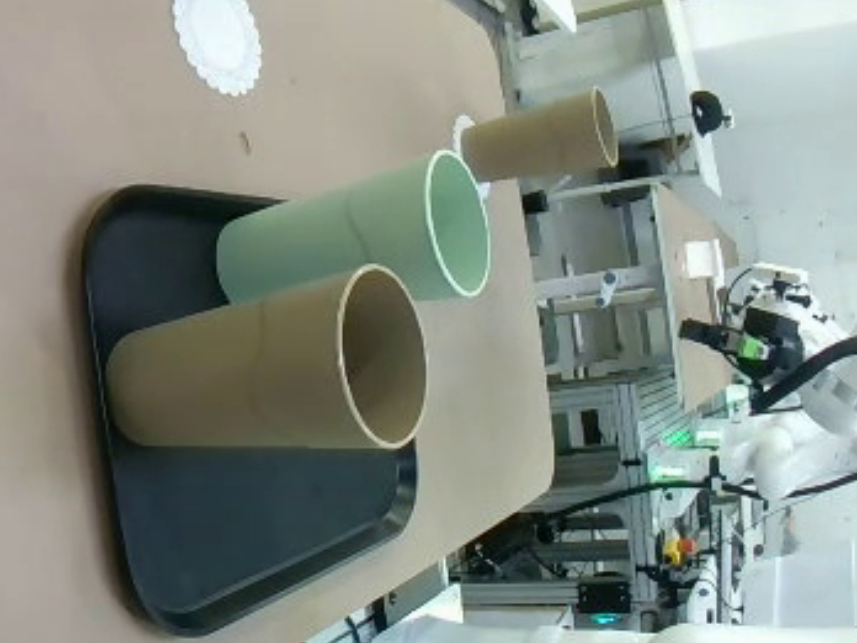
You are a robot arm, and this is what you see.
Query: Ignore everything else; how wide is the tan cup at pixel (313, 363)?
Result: about 0.072 m
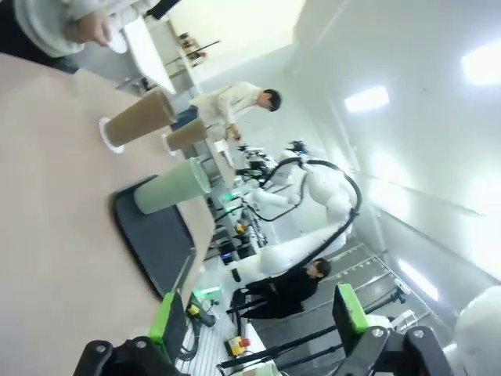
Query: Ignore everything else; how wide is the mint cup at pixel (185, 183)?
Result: about 0.071 m
